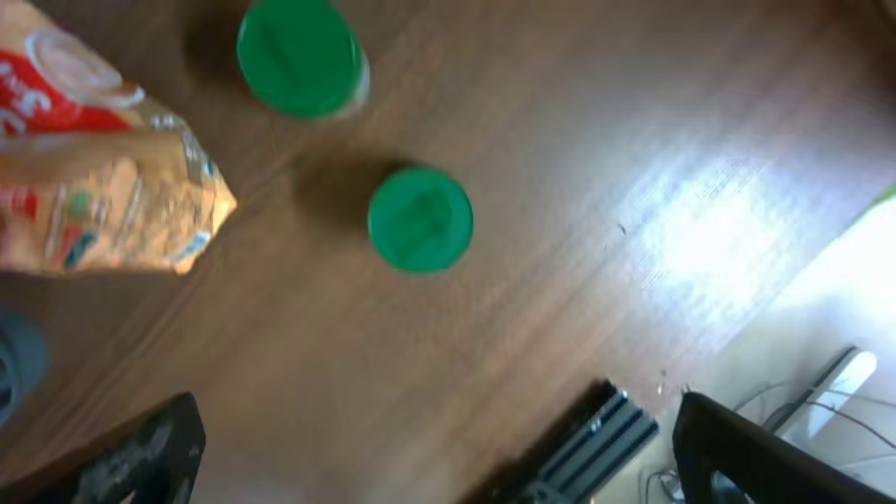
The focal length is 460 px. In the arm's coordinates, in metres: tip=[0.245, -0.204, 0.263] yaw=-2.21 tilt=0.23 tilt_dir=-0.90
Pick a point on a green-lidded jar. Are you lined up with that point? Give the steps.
Green-lidded jar: pixel (422, 209)
Where the gripper would land: (426, 245)
Error right in the picture ≈ -0.003 m
Error up in the picture ≈ 0.023 m
Picture right, in the arm's axes = (cos(yaw), sin(yaw)) = (cos(-2.21), sin(-2.21)) = (-0.597, -0.803)
Picture up, in the arm's axes = (-sin(yaw), cos(yaw)) = (0.803, -0.597)
Move = error right × picture right + error up × picture up = -0.003 × (-0.597, -0.803) + 0.023 × (0.803, -0.597) = (0.020, -0.011) m
Goal = tip + move = (0.245, -0.204) + (0.020, -0.011) = (0.265, -0.215) m
Length of the move = √(0.020² + (-0.011)²) = 0.023 m
Lined up (within 0.02 m)? 0.023 ≥ 0.02, so no
